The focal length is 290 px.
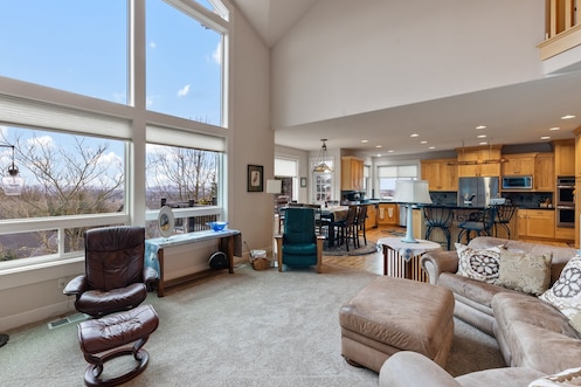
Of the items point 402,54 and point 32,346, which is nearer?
point 32,346

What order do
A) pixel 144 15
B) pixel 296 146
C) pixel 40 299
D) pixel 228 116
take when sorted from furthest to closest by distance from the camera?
pixel 296 146 → pixel 228 116 → pixel 144 15 → pixel 40 299

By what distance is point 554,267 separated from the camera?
8.97ft

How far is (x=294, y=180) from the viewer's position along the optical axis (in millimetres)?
8750

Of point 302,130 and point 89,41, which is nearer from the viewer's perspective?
point 89,41

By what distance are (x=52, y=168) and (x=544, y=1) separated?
18.4 feet

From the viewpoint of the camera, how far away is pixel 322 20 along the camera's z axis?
488 centimetres

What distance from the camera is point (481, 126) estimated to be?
558 centimetres

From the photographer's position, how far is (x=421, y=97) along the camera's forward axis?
3.93 metres

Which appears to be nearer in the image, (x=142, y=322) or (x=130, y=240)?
(x=142, y=322)

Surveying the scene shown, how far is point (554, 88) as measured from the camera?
3.47 meters

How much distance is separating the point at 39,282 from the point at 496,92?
18.4 feet

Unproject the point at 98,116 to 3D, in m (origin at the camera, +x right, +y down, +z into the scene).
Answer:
(-2.32, -0.93, 3.26)

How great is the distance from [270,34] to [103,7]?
2.82 m

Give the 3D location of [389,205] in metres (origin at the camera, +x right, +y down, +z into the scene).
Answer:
(3.23, 0.38, 9.69)

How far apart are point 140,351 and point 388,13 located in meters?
5.05

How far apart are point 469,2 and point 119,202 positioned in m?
5.03

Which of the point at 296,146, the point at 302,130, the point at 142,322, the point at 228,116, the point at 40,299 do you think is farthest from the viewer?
the point at 296,146

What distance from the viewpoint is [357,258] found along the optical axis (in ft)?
18.1

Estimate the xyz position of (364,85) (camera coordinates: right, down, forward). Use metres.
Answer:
(1.10, -1.64, 4.41)

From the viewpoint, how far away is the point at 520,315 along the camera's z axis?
215 cm

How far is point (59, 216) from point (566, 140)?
10026 millimetres

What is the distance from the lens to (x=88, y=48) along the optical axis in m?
3.22
